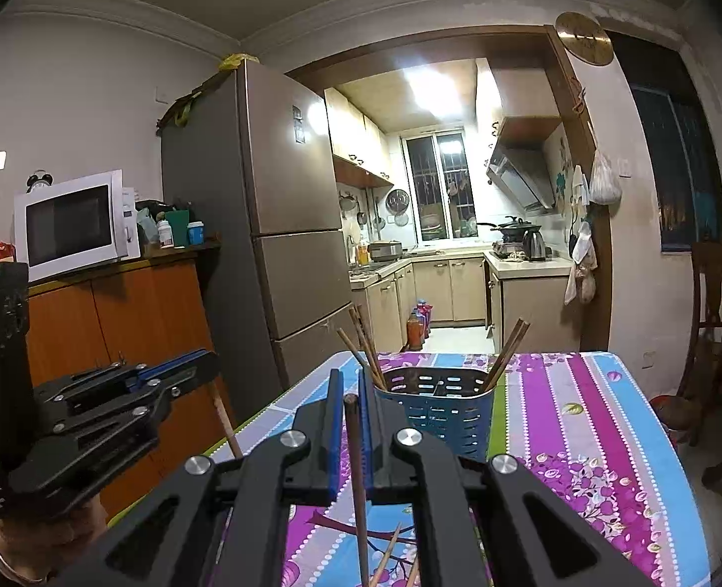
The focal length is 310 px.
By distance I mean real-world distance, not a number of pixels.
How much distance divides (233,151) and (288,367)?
78.8 cm

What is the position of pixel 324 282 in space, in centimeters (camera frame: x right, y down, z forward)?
(-15.0, -4.6, 126.8)

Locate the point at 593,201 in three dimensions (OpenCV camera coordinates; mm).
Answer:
(1072, -435, 1058)

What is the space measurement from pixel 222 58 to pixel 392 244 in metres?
2.348

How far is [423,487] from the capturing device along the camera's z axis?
0.062 metres

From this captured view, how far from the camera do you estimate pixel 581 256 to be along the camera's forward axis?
1.239 m

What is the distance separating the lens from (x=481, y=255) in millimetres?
2931

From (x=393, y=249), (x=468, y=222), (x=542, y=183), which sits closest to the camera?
(x=542, y=183)

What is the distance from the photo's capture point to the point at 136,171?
1.011 metres

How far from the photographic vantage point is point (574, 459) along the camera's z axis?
1.011 ft

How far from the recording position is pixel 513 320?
1.608 m

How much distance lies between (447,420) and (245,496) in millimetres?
315

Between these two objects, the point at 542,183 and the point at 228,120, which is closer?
the point at 228,120

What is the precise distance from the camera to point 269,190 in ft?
3.190

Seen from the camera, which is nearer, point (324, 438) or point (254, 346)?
point (324, 438)

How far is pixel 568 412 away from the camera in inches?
16.34

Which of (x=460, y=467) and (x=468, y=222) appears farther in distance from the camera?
(x=468, y=222)

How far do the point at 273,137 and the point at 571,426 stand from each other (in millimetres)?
1192

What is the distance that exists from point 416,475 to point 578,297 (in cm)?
167.0

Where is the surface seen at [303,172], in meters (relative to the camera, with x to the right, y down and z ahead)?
(-0.228, -0.490, 1.150)

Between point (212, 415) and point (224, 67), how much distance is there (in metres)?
1.341

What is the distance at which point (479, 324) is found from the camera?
3.105 metres

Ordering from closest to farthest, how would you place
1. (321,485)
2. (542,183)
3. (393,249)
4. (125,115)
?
(321,485) → (125,115) → (542,183) → (393,249)
